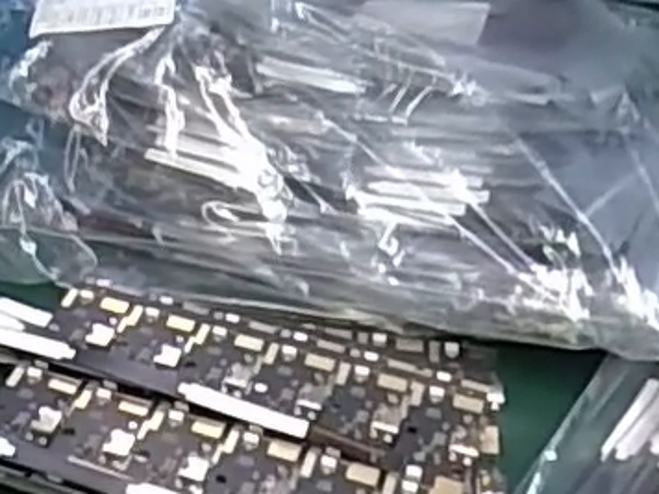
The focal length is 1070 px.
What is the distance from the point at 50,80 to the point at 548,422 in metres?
0.193

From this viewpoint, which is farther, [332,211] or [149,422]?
[332,211]

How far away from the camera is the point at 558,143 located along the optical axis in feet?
1.151

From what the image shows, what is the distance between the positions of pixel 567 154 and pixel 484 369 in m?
0.073

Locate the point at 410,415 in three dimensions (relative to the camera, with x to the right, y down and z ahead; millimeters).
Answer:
(23, 48, 310)

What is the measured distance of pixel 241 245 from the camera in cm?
34.0

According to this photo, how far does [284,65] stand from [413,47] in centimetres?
4.4

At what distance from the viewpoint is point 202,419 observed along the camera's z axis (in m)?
0.300

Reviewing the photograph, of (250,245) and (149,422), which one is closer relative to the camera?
(149,422)

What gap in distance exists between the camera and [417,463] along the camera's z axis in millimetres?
299

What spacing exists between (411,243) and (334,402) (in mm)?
56

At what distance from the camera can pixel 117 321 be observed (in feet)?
1.077

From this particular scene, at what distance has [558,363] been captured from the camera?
330 mm

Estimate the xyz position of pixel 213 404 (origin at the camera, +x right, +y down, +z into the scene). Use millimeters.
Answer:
(-33, 45, 304)

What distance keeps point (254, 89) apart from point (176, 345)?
9.0cm

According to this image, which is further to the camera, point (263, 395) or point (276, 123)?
point (276, 123)

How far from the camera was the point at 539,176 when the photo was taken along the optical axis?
336mm

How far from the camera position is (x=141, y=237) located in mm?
347

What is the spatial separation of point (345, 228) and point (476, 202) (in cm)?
4.2

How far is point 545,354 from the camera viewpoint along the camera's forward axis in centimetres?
33.2

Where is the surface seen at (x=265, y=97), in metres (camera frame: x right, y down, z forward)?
(-0.021, -0.050, 0.356)
